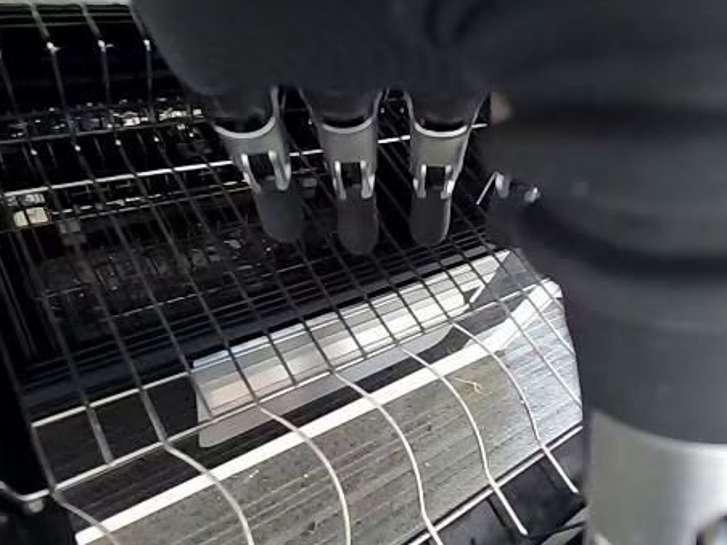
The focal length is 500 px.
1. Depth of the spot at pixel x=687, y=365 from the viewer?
I'd estimate 5.6 cm.
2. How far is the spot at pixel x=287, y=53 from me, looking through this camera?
7.7 cm, roughly.
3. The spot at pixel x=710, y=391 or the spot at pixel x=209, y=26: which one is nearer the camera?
Closer: the spot at pixel x=710, y=391
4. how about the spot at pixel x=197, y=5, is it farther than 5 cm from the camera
yes
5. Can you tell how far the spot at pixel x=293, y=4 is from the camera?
6.8 cm, roughly.
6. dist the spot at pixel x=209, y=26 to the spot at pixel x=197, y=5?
Straight line: 0.3 cm.
